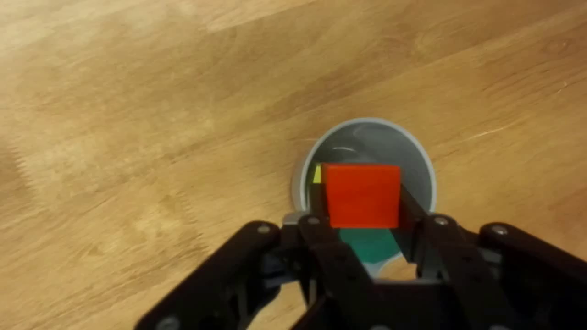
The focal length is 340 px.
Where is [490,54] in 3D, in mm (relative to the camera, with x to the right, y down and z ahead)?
(168, -96, 289)

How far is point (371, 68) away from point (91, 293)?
9.98 inches

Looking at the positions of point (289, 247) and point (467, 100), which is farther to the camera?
point (467, 100)

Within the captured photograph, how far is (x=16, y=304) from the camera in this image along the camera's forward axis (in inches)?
8.19

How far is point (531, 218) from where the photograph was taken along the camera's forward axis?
0.956ft

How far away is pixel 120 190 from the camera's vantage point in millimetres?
223

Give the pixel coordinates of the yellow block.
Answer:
[318, 173]

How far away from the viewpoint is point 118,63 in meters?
0.23

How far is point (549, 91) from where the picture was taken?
301 mm

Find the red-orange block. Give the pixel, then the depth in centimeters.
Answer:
(364, 196), 15.6 centimeters

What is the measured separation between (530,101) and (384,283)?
0.935 ft

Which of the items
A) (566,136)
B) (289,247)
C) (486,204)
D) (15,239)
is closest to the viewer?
(289,247)

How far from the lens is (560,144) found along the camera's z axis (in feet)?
0.99

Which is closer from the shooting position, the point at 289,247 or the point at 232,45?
the point at 289,247

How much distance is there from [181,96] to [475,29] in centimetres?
24.8

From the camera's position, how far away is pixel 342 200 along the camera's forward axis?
156 millimetres

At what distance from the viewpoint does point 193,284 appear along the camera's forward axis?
0.301 ft

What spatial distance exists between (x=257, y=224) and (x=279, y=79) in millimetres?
155

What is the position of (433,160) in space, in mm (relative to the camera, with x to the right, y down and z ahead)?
(112, -5, 273)
